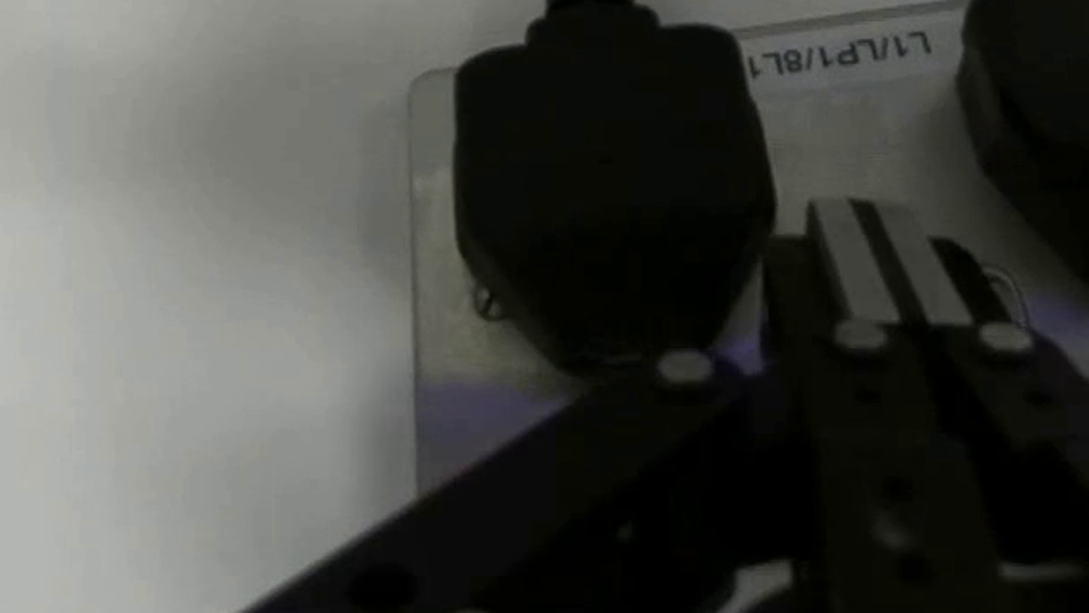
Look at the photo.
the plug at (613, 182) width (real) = 52 millimetres
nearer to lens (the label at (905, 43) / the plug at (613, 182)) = the plug
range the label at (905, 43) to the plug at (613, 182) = 64 millimetres
